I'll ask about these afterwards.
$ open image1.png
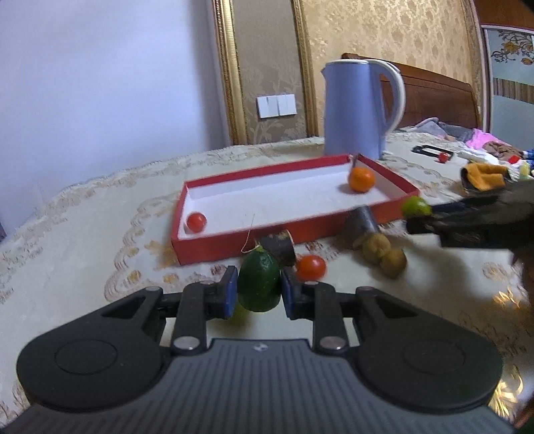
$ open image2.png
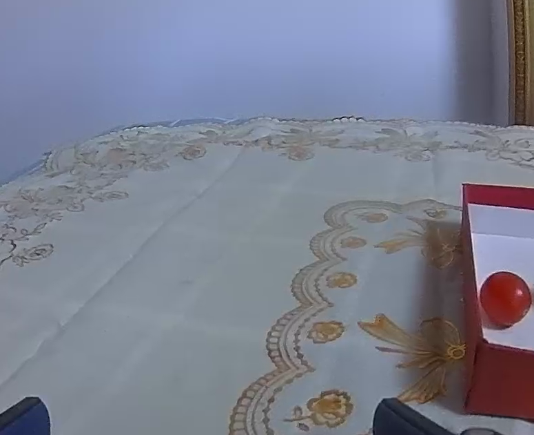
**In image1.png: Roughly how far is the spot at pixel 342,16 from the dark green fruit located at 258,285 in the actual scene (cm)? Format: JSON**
{"result_cm": 142.0}

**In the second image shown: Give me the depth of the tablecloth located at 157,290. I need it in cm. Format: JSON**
{"result_cm": 29.9}

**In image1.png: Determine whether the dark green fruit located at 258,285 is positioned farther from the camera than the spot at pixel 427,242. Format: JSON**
{"result": false}

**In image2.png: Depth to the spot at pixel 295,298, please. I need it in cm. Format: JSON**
{"result_cm": 27.9}

